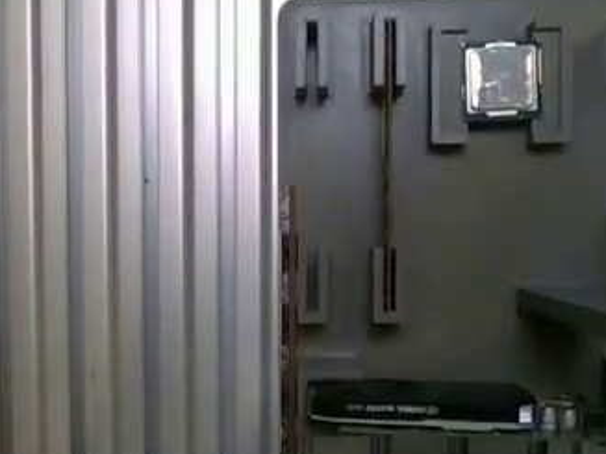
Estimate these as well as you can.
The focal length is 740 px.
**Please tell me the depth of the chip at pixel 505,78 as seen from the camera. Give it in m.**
0.355 m

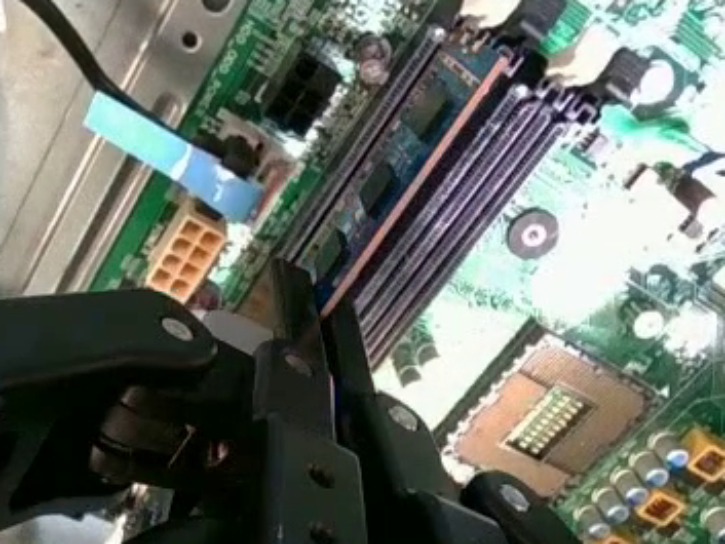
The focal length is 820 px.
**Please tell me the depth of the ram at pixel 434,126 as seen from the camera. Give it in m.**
0.161 m

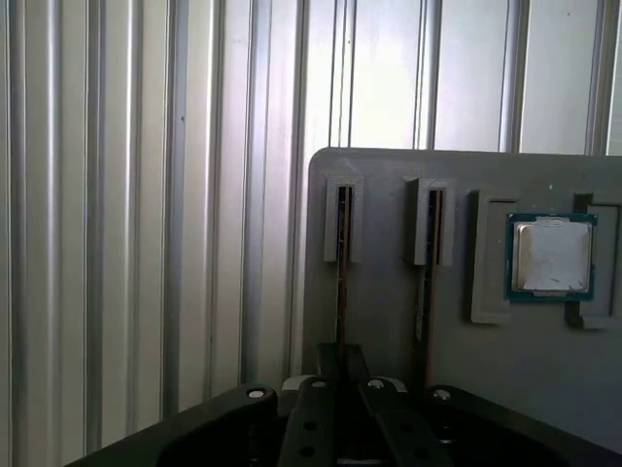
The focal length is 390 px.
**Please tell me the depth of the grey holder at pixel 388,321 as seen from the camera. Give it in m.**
0.176 m

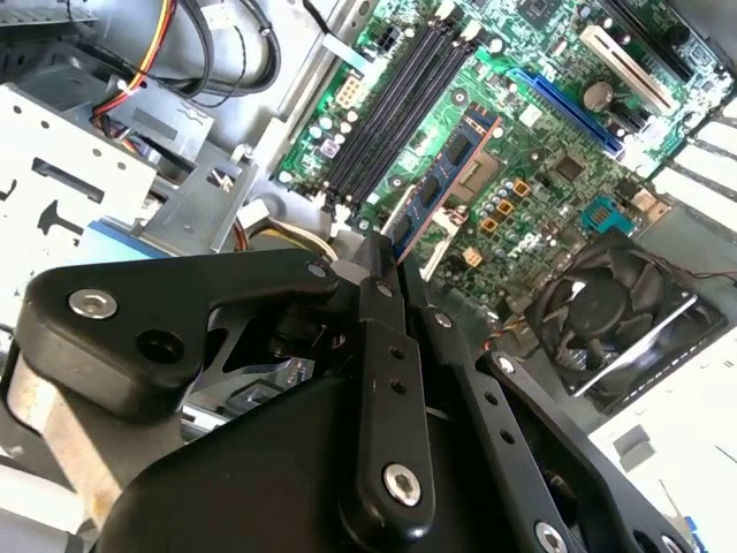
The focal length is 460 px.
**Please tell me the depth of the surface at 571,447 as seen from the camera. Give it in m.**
0.094 m

